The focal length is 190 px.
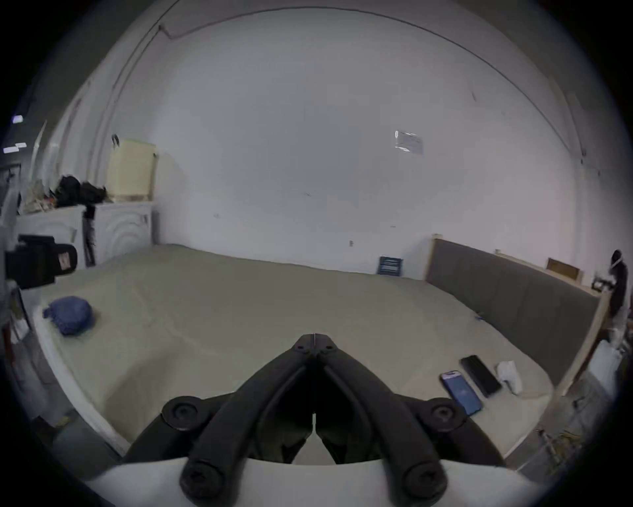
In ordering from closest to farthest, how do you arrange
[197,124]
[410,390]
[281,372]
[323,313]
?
[281,372]
[410,390]
[323,313]
[197,124]

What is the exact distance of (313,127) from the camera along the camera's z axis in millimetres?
1073

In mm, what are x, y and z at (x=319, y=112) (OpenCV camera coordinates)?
(19, -967, 1045)

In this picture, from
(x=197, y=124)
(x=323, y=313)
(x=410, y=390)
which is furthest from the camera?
(x=197, y=124)

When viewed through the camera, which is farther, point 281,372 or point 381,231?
point 381,231

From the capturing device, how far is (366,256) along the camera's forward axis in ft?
4.115

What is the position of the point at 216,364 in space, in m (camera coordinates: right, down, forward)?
(-0.222, 0.246, 0.333)

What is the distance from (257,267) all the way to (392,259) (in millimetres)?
898

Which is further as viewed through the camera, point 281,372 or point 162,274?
point 162,274

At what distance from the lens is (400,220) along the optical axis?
120.2 centimetres

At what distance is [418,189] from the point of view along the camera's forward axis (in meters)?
1.152

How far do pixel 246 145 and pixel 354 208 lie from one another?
865mm

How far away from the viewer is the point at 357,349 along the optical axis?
18.19 inches

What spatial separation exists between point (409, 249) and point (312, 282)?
2.541 ft

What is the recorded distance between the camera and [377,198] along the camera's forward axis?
117.4 centimetres

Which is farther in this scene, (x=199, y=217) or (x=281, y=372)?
(x=199, y=217)

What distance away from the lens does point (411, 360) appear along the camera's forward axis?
1.364ft

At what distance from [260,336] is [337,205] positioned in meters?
0.949

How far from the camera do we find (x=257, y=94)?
39.57 inches

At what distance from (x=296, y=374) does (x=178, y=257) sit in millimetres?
1214

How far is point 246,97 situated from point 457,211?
5.972ft

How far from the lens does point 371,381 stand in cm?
6.2

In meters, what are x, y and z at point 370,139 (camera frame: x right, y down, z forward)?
(0.362, -0.776, 1.086)
